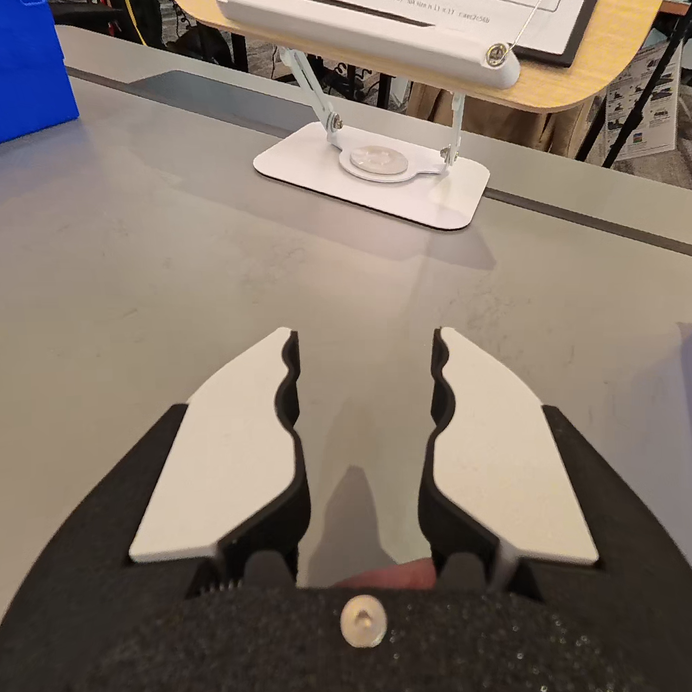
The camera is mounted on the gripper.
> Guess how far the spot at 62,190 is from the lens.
33.7 centimeters
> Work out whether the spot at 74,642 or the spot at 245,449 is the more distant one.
the spot at 245,449
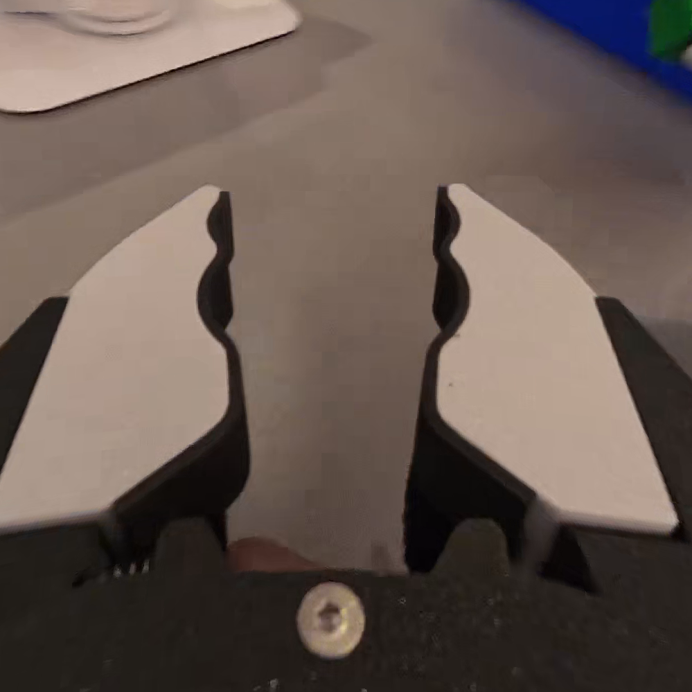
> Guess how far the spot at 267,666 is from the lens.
5.3 centimeters
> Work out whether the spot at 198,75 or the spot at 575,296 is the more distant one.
the spot at 198,75
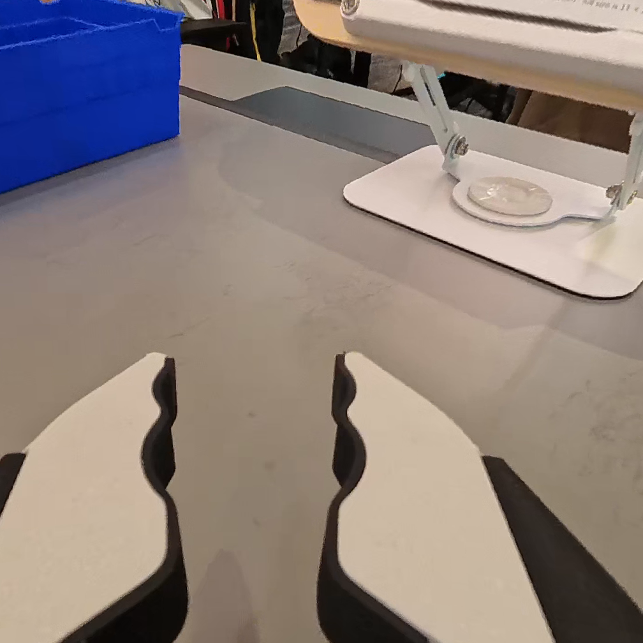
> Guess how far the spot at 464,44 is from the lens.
31.5 centimeters
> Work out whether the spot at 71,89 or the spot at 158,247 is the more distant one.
the spot at 71,89
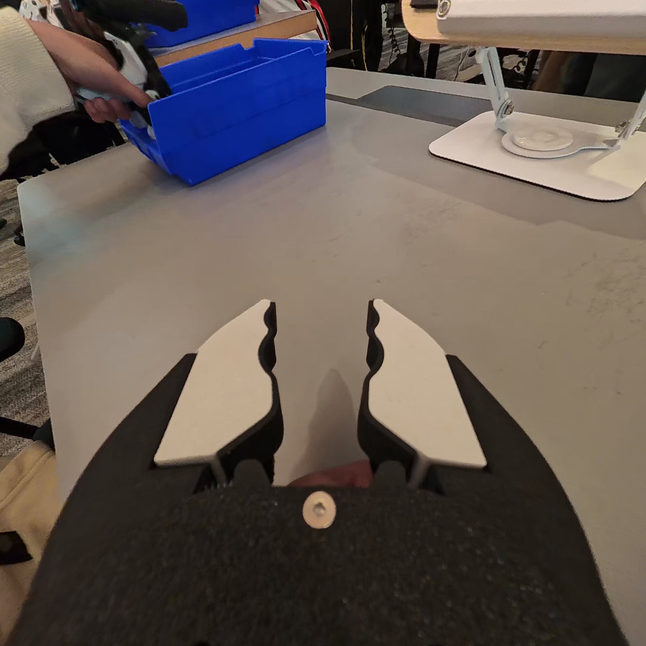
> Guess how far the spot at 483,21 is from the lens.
23.1 centimeters
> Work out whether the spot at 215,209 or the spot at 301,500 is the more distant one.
the spot at 215,209
